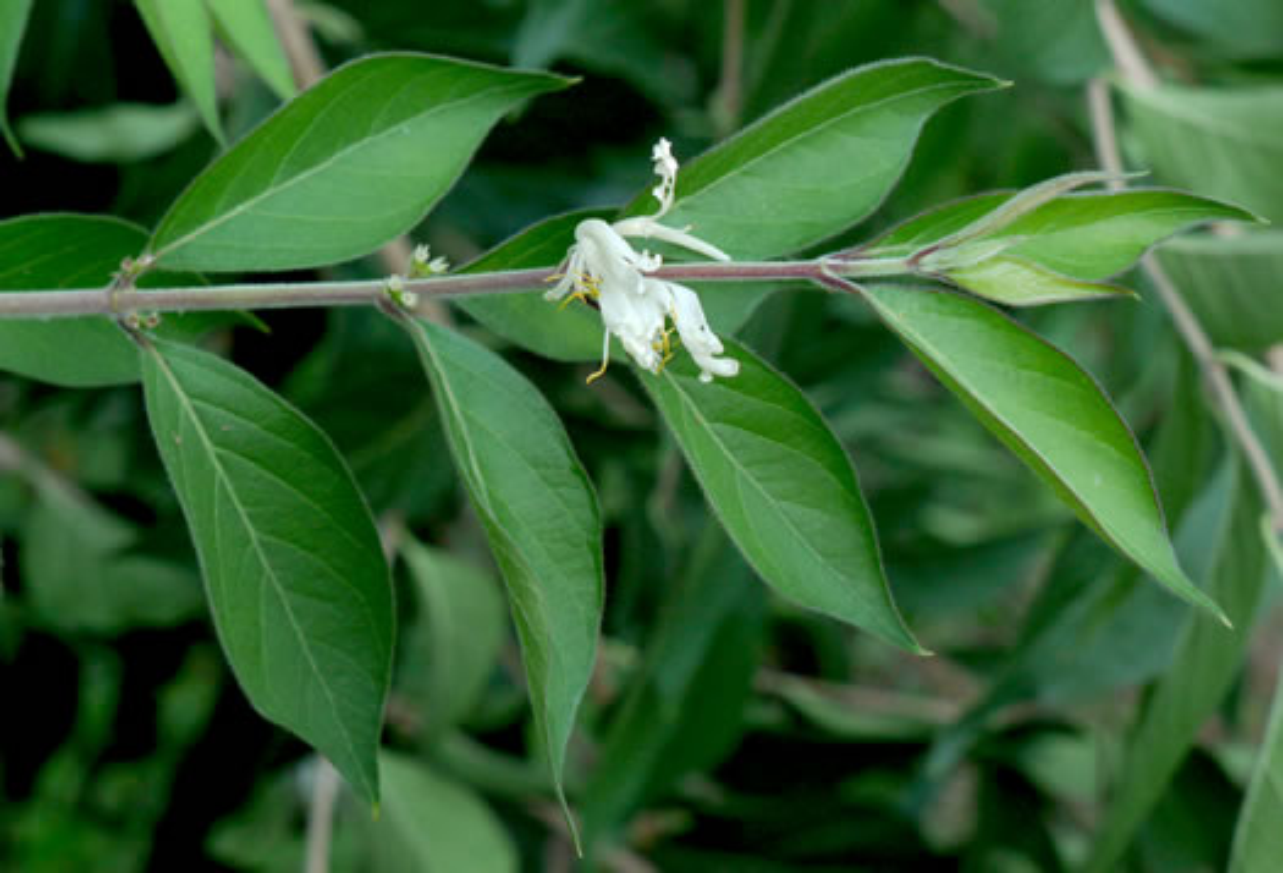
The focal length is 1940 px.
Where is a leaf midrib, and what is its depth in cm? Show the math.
Pixel: (260, 553)
Edge pixels: (152, 348), (372, 793)
Span in pixels = √((372 − 152)² + (793 − 348)²) = 496 px
Real span ≈ 5.8 cm
Distance from the camera = focal length × real span ÷ span in pixels = 1940 × 5.8 ÷ 496 = 22.7 cm
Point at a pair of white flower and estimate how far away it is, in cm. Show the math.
Pixel: (641, 289)
Edge pixels: (619, 221), (702, 380)
Span in pixels = √((702 − 619)² + (380 − 221)²) = 179 px
Real span ≈ 2.0 cm
Distance from the camera = focal length × real span ÷ span in pixels = 1940 × 2.0 ÷ 179 = 21.7 cm
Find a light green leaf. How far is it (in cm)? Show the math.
Pixel: (526, 517)
Edge pixels: (467, 341), (560, 791)
Span in pixels = √((560 − 467)² + (791 − 341)²) = 460 px
Real span ≈ 5.1 cm
Distance from the camera = focal length × real span ÷ span in pixels = 1940 × 5.1 ÷ 460 = 21.5 cm
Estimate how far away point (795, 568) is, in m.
0.22
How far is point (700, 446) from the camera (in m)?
0.22
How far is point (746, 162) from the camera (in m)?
0.22
